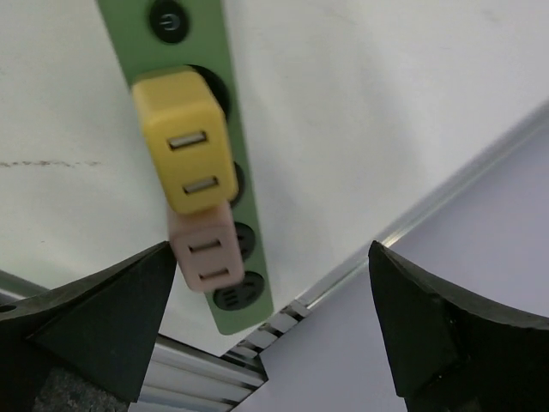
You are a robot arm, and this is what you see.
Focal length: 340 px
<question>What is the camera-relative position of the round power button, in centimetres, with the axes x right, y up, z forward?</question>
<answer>(-4.4, 7.1, 12.8)</answer>
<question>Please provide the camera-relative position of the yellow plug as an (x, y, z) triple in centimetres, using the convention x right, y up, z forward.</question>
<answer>(-3.1, 2.5, 10.6)</answer>
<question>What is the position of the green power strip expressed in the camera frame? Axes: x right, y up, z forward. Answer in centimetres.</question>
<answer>(-4.8, 6.6, 12.9)</answer>
